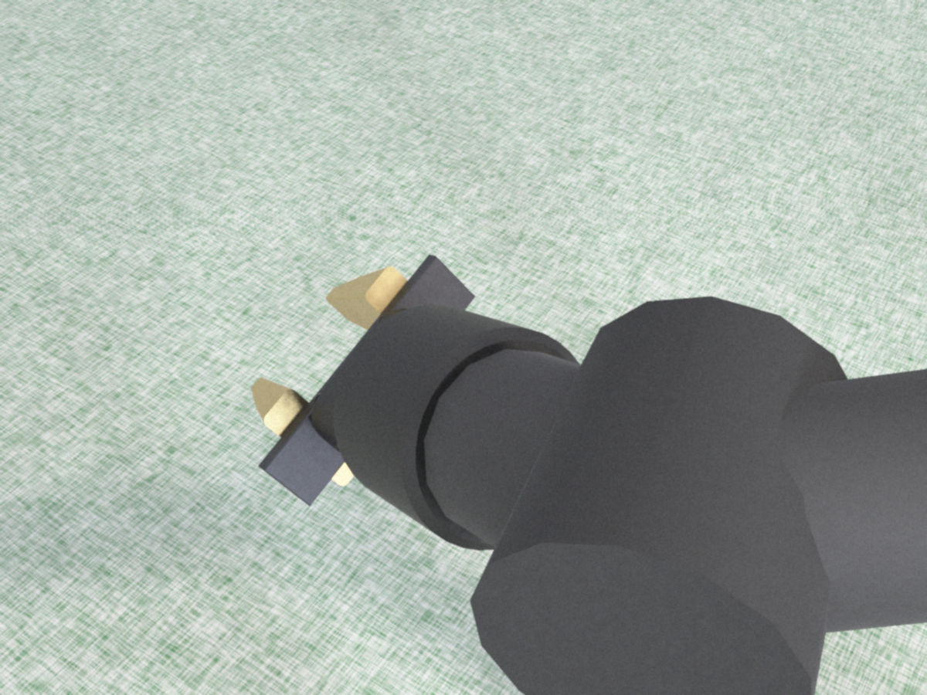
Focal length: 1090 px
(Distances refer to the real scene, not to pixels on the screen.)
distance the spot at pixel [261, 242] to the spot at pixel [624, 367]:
34 inches
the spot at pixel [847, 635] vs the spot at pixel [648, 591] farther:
the spot at pixel [847, 635]
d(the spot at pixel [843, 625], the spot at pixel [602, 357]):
3 inches
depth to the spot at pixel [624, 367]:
9 inches
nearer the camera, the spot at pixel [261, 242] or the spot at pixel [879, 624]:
the spot at pixel [879, 624]
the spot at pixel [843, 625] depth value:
9 inches
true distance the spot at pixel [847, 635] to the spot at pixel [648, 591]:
25 inches
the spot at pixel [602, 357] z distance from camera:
10 inches
